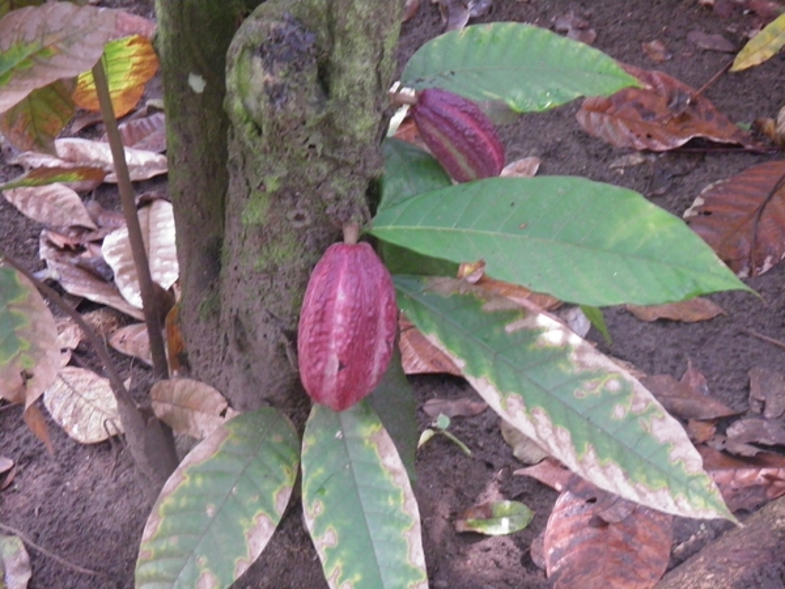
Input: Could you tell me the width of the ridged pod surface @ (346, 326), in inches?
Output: approx. 3.2 inches
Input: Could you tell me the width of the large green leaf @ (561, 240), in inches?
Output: approx. 3.9 inches
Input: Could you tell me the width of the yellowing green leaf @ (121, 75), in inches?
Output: approx. 2.5 inches
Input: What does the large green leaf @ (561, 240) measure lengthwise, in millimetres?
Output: approx. 311 millimetres
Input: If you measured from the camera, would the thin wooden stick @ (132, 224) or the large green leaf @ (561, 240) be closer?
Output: the large green leaf
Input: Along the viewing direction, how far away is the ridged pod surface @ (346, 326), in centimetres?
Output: approx. 94.8 centimetres
